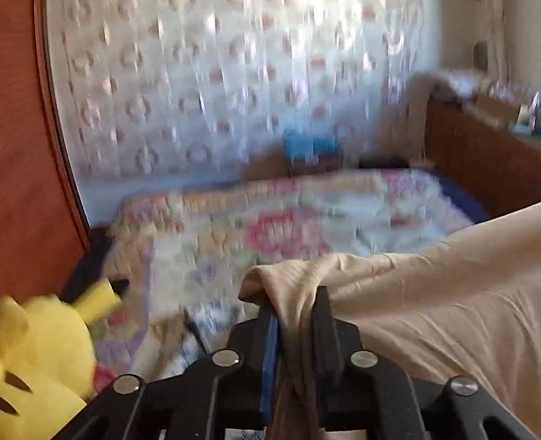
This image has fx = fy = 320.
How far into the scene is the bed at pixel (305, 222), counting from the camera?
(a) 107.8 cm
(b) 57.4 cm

a

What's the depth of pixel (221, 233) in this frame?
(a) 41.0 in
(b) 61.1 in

a

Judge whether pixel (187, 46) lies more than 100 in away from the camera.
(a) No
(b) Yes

a

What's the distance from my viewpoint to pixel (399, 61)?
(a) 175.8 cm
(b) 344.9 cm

a

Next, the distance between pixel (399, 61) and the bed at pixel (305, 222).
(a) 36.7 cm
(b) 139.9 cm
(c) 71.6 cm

b

